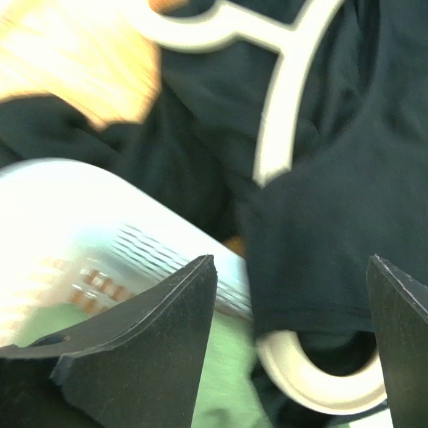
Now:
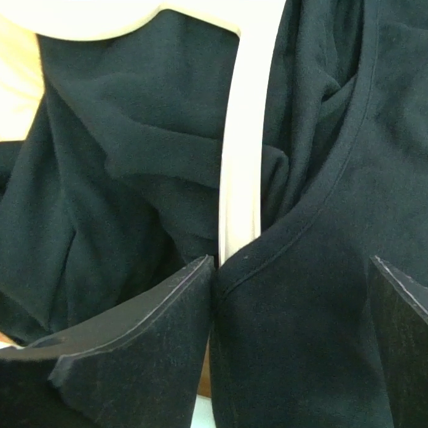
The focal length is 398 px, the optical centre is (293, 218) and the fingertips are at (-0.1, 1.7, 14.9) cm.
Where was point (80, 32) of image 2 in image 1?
[181, 44]
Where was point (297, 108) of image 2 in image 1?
[325, 103]
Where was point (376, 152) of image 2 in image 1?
[378, 134]
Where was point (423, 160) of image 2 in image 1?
[414, 140]
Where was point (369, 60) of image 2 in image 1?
[380, 76]
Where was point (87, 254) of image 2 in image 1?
[174, 190]
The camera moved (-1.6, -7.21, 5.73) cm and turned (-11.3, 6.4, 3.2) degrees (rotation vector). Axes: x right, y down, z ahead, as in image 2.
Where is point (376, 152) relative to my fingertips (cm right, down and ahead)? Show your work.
Match in image 1: (378, 134)
Lens distortion: small
With the camera's turn undone = (378, 134) rotated by (11.3, -6.4, -3.2) degrees = (329, 46)
Shift in y = 46 − 152 = -106 px
Pixels from centre = 46 − 218 = -172 px
Depth = (focal length × move down − pixels from centre × move ahead) ÷ shift = (398 × (-7.21) − (-172) × 5.73) ÷ (-106) = (-2869.58 − (-985.56)) ÷ (-106) = -1884.02 ÷ (-106) = 17.8 cm
Right of the camera = (x − centre x) × depth ÷ focal length = (376 − 293) × 17.8 ÷ 398 = 3.7 cm
Down from the camera = (y − centre y) × depth ÷ focal length = (152 − 218) × 17.8 ÷ 398 = -3.0 cm
From the fingertips = (right, down, depth) − fingertips = (3.7, -3.0, 17.8) − (-0.1, 1.7, 14.9) = (3.8, -4.7, 2.9) cm
Would the fingertips close on that exact spot? no
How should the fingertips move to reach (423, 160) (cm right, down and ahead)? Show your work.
Match in image 1: (414, 140)
Lens distortion: small
With the camera's turn undone = (414, 140) rotated by (11.3, -6.4, -3.2) degrees = (366, 52)
Shift in y = 52 − 160 = -108 px
Pixels from centre = 52 − 218 = -166 px
Depth = (focal length × move down − pixels from centre × move ahead) ÷ shift = (398 × (-7.21) − (-166) × 5.73) ÷ (-108) = (-2869.58 − (-951.18)) ÷ (-108) = -1918.4 ÷ (-108) = 17.8 cm
Right of the camera = (x − centre x) × depth ÷ focal length = (423 − 293) × 17.8 ÷ 398 = 5.8 cm
Down from the camera = (y − centre y) × depth ÷ focal length = (160 − 218) × 17.8 ÷ 398 = -2.6 cm
From the fingertips = (right, down, depth) − fingertips = (5.8, -2.6, 17.8) − (-0.1, 1.7, 14.9) = (5.9, -4.3, 2.9) cm
Would the fingertips close on that exact spot? no
